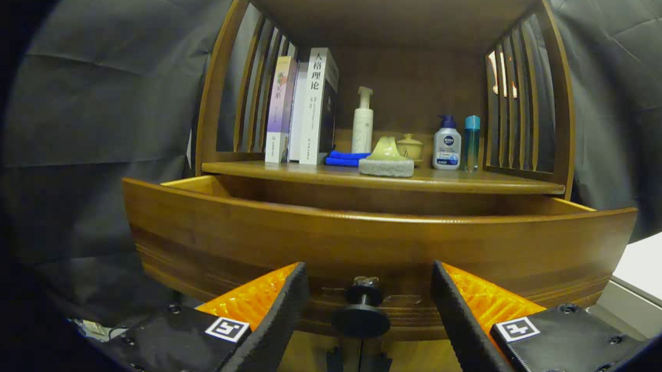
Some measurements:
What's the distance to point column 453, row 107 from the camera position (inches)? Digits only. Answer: 22.5
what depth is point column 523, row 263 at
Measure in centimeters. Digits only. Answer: 14.0
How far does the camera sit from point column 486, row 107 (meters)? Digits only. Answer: 0.546
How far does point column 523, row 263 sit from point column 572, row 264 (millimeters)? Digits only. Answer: 63
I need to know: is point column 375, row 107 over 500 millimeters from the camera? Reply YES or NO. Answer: YES
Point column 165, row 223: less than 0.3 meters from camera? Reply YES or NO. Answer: YES
